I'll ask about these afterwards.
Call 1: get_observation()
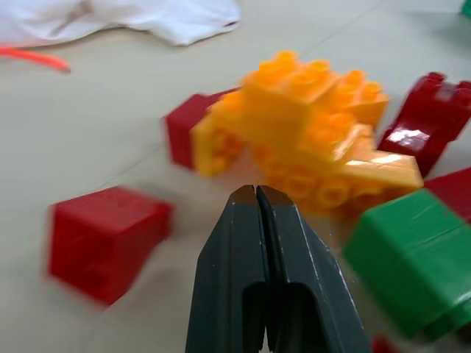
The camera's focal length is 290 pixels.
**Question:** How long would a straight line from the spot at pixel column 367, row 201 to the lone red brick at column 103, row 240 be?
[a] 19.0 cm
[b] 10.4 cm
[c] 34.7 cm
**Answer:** [b] 10.4 cm

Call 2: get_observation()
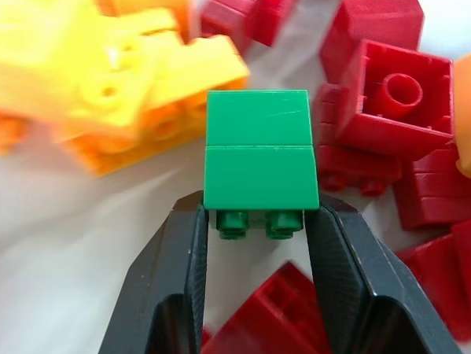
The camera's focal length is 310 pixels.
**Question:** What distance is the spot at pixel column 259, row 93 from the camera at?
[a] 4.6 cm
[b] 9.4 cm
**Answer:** [b] 9.4 cm

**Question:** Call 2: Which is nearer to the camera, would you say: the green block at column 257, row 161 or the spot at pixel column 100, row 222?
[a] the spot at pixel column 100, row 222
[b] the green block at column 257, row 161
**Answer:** [b] the green block at column 257, row 161

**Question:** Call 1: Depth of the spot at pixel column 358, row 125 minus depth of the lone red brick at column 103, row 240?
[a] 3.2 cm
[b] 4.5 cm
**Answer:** [a] 3.2 cm

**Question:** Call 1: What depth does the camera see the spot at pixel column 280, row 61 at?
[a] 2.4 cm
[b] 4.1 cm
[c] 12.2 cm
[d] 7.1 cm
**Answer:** [c] 12.2 cm

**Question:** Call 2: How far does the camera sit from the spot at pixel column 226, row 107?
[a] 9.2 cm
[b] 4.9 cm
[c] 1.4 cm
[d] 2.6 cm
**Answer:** [a] 9.2 cm

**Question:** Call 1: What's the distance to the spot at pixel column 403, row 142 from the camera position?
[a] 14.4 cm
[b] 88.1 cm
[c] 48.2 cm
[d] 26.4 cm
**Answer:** [a] 14.4 cm

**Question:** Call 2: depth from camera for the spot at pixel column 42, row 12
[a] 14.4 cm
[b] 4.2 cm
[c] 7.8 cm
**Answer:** [c] 7.8 cm

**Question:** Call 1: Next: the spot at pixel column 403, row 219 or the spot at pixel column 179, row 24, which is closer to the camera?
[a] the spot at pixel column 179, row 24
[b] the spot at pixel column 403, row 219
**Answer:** [b] the spot at pixel column 403, row 219

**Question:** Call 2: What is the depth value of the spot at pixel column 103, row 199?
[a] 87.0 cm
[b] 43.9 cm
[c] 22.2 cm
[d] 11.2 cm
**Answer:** [d] 11.2 cm

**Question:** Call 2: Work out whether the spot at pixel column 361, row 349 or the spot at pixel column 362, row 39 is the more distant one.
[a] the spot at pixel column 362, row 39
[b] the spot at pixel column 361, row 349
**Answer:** [a] the spot at pixel column 362, row 39

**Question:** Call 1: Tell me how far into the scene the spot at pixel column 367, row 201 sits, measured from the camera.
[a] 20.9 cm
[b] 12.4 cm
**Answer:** [b] 12.4 cm

